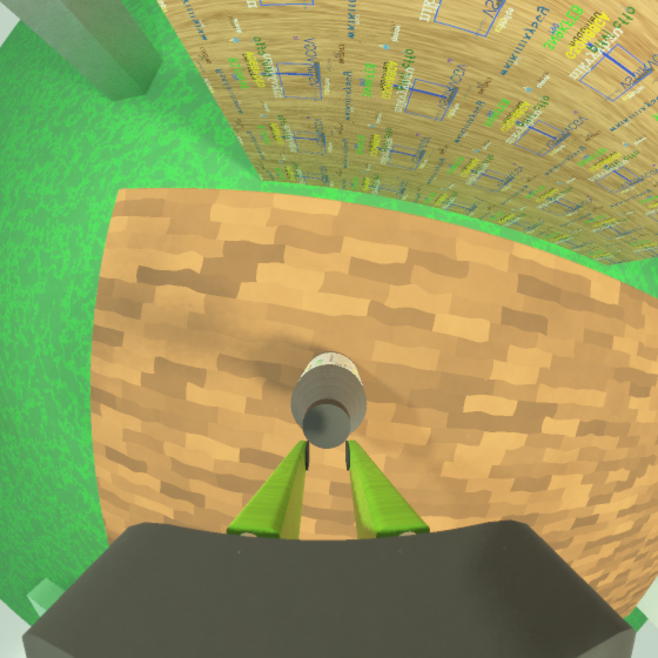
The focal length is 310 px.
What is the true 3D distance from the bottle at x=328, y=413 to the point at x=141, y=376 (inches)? ~11.7in
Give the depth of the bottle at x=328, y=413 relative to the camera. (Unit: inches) ~7.4in
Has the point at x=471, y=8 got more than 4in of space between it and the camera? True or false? True
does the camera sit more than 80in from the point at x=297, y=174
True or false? False
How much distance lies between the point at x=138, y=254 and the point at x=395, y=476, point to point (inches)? ~17.1in
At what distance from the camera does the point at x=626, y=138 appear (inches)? ~12.7in
